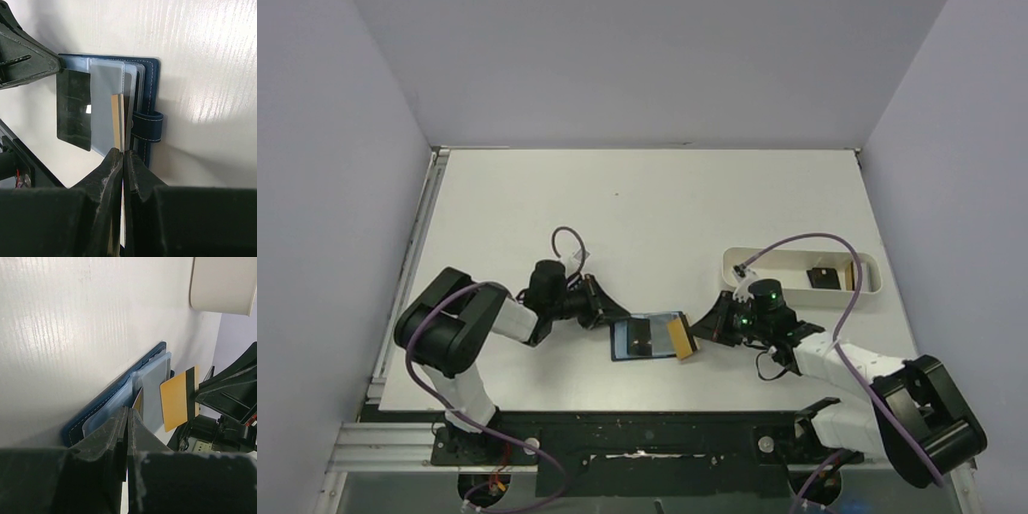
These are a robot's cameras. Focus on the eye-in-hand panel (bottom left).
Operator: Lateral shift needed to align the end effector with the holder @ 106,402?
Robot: 16mm to the left
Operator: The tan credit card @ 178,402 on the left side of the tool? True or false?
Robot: false
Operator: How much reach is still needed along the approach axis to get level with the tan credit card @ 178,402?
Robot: about 64mm
